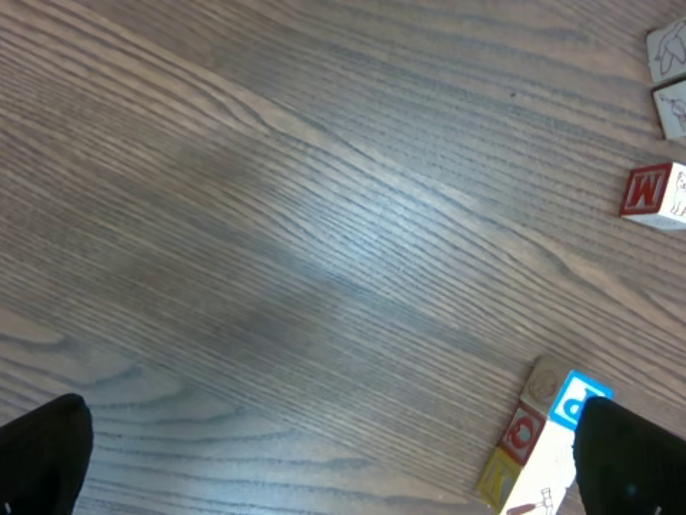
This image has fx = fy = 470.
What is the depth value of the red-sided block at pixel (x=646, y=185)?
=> about 10.4 in
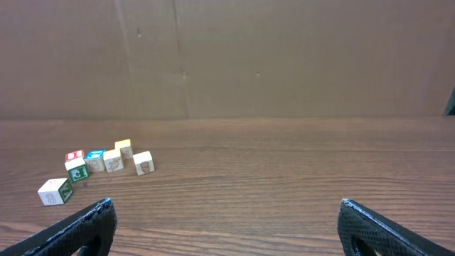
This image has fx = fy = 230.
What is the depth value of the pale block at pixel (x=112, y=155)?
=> about 17.2 in
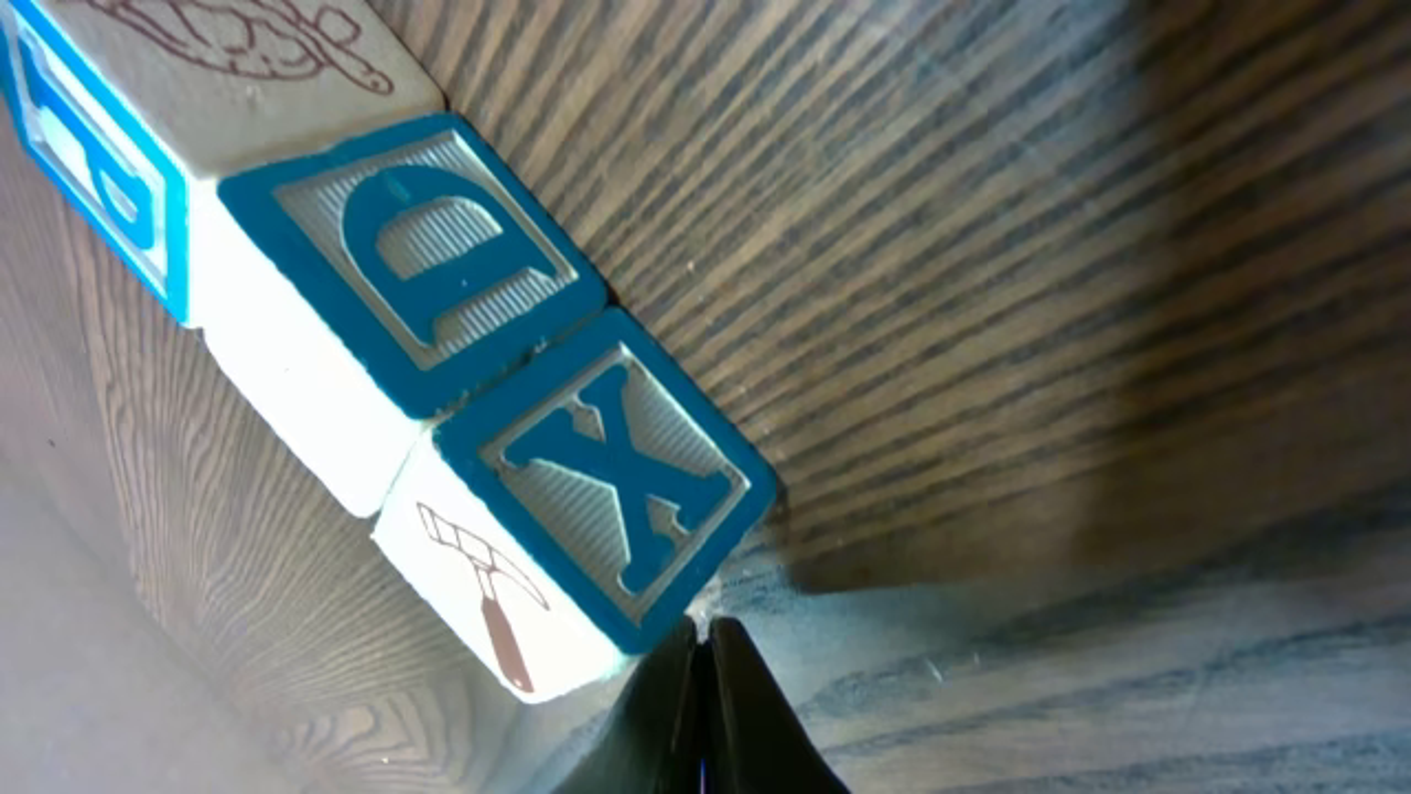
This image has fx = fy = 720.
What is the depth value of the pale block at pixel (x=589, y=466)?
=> about 3.0 in
